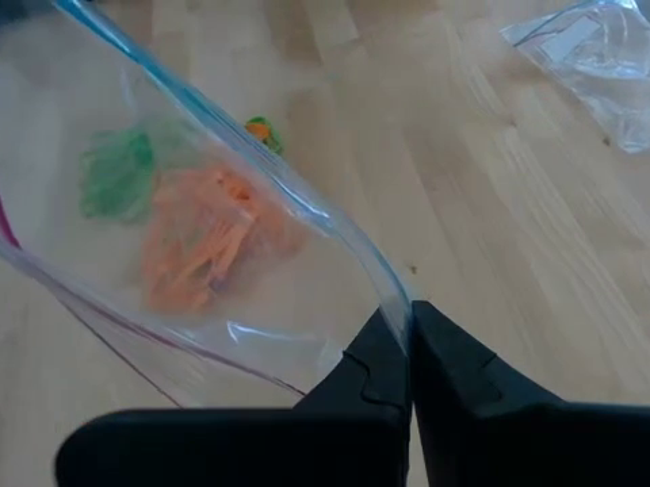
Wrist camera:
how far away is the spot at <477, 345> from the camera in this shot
It's 7.6 centimeters away.
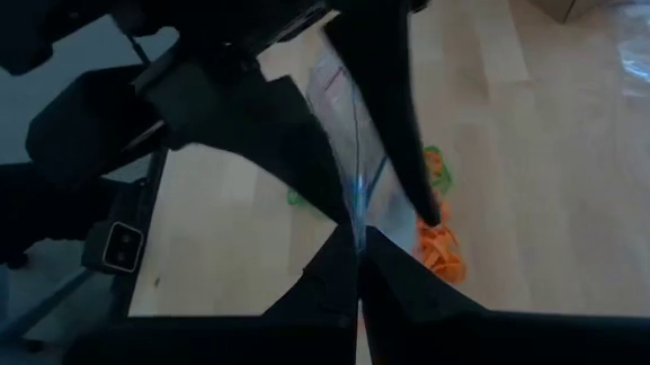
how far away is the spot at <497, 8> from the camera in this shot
It's 45.6 centimeters away.
